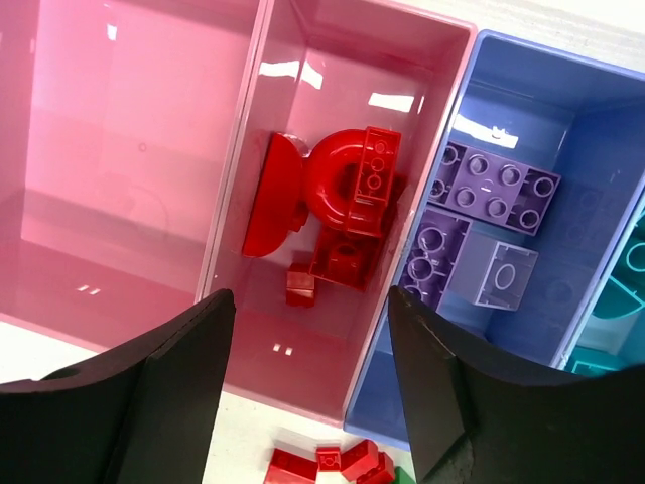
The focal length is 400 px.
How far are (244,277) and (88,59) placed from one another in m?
0.149

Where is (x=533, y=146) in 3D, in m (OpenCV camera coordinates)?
(0.108, -0.050, 0.203)

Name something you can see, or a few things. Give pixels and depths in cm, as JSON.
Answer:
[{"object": "red legos", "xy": [338, 217], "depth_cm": 18.8}, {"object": "narrow pink tray", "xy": [343, 81], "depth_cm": 20.7}]

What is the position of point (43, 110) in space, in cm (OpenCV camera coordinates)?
(-16.2, -7.8, 22.8)

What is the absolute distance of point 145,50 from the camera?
0.214m

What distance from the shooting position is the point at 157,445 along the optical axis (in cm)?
8.1

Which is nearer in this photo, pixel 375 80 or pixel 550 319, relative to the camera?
pixel 550 319

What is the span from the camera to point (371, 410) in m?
0.184

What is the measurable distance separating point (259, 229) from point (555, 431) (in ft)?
0.542

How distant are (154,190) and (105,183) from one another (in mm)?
31

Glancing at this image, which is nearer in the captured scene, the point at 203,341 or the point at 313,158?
the point at 203,341

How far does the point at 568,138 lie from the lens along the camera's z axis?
19.7 centimetres

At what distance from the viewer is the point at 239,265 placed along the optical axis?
206 mm

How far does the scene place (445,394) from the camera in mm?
79

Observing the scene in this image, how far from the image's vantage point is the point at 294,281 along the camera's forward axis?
218mm

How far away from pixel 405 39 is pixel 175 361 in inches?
5.88

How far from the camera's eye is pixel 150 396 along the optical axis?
0.078 m

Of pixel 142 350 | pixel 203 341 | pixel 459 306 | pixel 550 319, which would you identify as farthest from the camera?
pixel 459 306
